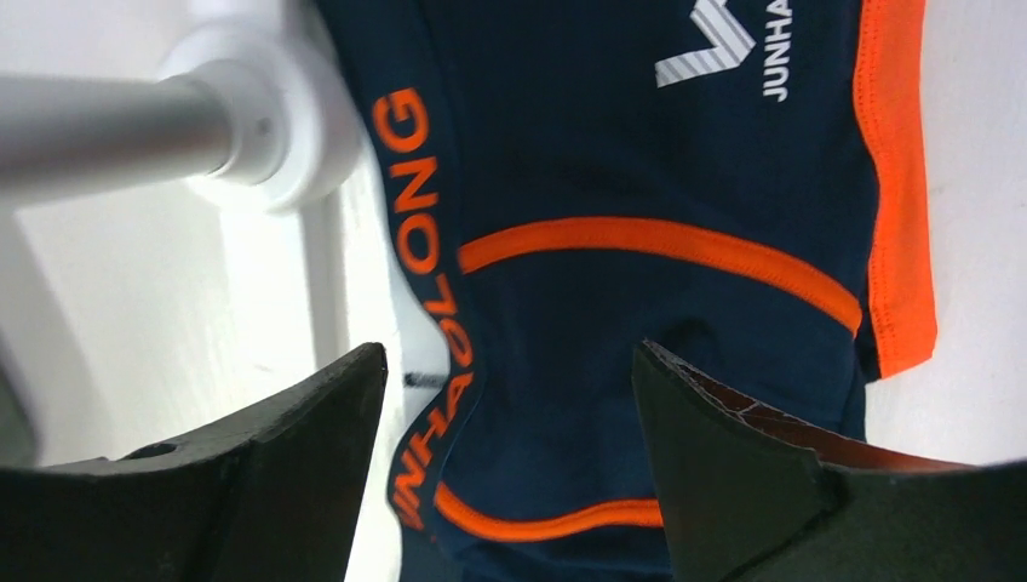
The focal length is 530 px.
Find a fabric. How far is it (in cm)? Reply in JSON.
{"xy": [650, 160], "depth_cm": 15.9}
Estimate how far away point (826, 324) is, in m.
0.163
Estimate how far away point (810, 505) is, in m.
0.061
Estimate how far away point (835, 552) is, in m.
0.059
